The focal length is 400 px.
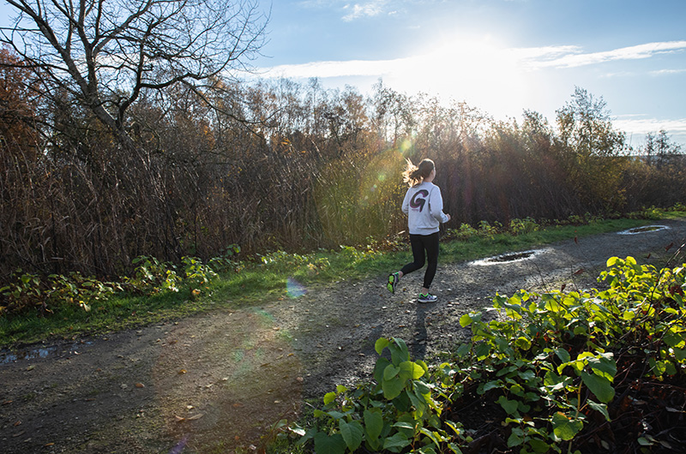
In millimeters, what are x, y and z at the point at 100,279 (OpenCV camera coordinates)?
(-3927, 855, 6484)

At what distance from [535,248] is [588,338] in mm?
8440

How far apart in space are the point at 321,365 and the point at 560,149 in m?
17.8

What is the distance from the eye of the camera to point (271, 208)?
9.73 metres

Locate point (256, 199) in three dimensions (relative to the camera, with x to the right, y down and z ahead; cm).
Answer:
(-205, -66, 949)

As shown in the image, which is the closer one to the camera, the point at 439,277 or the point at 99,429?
the point at 99,429

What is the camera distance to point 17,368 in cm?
395

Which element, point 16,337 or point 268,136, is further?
point 268,136

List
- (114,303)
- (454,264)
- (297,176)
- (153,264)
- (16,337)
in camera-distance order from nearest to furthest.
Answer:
(16,337) → (114,303) → (153,264) → (454,264) → (297,176)

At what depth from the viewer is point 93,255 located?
21.4ft

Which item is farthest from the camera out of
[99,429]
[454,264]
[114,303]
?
[454,264]

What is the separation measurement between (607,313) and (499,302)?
0.68m

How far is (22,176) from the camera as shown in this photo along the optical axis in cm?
618

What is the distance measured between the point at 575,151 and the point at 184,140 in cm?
1621

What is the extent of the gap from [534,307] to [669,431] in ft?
3.13

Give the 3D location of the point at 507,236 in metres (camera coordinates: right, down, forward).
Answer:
(4.85, 0.29, 11.82)

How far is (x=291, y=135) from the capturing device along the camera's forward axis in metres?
13.0

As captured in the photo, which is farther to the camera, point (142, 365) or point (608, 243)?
point (608, 243)

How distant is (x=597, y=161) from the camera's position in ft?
57.9

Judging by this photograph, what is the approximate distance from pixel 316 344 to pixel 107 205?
15.9 ft

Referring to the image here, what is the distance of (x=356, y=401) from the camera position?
2.64m

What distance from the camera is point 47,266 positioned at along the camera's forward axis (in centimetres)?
620

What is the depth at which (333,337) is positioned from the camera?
4.56 metres
